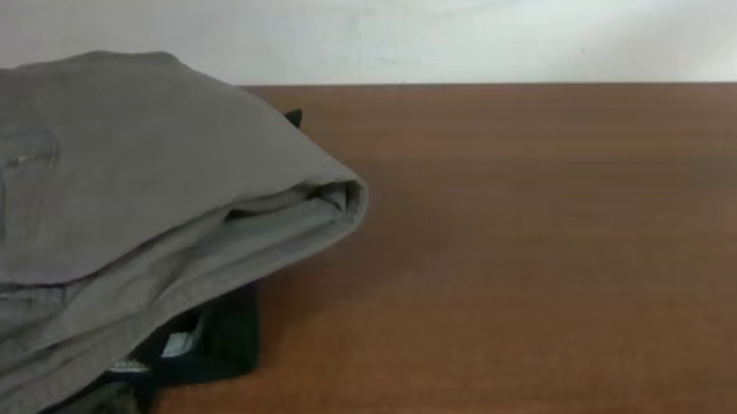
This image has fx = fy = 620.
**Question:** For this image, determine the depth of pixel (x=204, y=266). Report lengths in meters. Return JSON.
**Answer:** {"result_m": 0.303}

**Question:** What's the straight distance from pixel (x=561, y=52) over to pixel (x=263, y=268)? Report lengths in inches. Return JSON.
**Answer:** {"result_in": 16.3}

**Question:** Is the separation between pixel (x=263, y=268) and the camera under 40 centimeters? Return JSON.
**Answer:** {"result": true}

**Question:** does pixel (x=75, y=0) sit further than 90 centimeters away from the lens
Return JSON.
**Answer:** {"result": false}

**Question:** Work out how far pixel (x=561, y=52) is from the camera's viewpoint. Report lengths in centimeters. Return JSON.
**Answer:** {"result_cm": 59.3}

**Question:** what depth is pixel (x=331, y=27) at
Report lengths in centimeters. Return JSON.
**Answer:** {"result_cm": 60.8}

